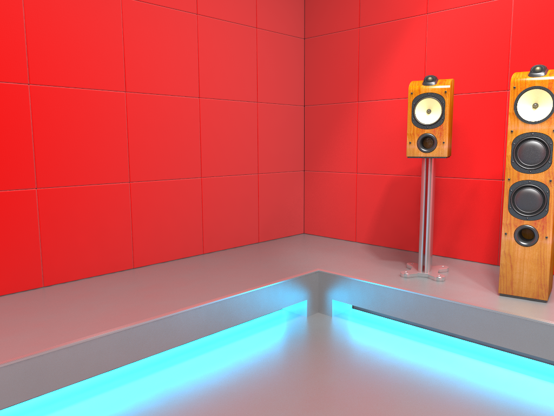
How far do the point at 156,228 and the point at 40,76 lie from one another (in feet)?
3.37

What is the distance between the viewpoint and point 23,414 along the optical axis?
68.2 inches

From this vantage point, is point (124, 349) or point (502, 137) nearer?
point (124, 349)

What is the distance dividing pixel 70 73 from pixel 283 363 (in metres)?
1.76

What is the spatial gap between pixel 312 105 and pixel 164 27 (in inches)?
51.0

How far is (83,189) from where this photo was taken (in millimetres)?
2527

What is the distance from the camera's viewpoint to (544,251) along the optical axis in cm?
213

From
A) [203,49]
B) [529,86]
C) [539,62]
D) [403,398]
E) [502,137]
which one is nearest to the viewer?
[403,398]

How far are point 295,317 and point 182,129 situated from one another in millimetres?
1312

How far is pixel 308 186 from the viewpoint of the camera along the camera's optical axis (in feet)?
12.3

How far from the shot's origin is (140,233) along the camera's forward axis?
279 cm

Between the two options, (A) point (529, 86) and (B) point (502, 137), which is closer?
(A) point (529, 86)

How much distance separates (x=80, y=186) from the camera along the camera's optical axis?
99.0 inches

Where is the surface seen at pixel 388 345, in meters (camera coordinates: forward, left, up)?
(2.31, -0.54, -0.66)

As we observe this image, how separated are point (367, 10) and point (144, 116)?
1664mm

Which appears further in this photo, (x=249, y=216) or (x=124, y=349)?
(x=249, y=216)

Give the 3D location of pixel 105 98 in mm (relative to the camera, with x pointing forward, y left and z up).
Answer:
(2570, 917, 584)

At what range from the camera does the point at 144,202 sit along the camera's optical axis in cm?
279

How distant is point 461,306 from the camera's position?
2159 millimetres

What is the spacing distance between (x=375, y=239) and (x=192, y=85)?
1607 mm

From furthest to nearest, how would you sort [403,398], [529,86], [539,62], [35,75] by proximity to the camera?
[539,62] > [35,75] > [529,86] > [403,398]

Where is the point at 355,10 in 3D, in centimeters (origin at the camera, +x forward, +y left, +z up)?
(330, -54, 136)

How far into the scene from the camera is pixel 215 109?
3102mm
